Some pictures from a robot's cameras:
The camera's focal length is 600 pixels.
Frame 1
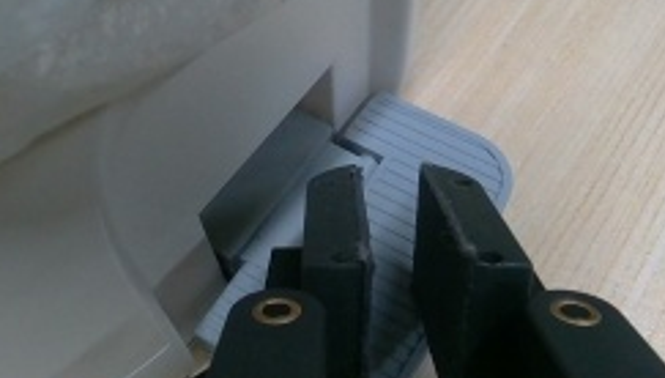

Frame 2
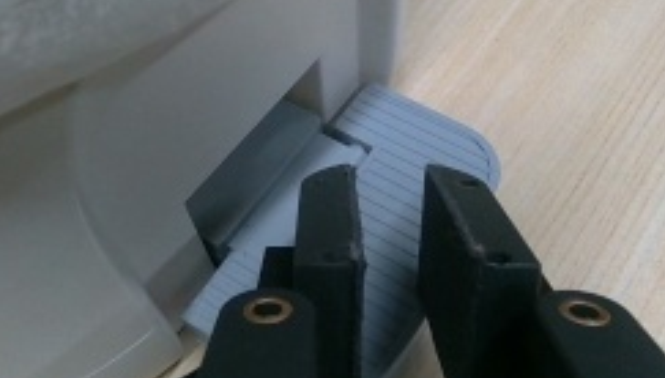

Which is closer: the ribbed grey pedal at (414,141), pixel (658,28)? ribbed grey pedal at (414,141)
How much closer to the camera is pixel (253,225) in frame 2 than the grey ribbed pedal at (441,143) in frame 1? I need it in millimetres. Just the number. 22
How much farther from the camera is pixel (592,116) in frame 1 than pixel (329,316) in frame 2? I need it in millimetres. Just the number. 73
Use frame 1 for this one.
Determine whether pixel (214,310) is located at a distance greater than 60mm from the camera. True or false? True
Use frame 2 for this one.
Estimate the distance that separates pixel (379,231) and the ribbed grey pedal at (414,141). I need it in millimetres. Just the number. 30
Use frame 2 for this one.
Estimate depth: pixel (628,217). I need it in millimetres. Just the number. 128
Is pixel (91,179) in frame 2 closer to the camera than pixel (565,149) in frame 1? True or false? True
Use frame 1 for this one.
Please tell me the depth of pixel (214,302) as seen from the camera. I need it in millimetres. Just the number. 102
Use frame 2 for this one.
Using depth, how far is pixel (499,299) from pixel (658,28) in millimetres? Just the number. 128
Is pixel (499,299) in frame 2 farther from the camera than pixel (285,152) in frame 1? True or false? False
